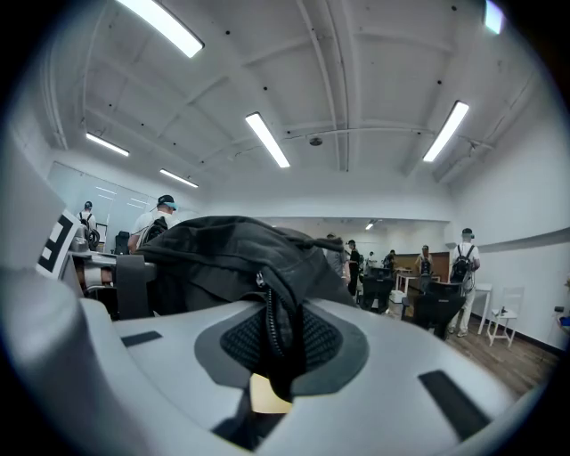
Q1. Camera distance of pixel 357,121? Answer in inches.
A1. Roughly 70.8 in.

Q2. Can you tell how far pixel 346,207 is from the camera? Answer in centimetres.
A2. Around 312.0 cm.

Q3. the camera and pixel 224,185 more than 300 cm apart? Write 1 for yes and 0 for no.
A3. 1

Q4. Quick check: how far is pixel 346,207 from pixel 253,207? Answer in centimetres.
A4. Best guess: 269.6 cm.

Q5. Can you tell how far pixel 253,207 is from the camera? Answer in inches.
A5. Estimated at 160.4 in.

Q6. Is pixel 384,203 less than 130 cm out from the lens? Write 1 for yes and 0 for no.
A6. 0

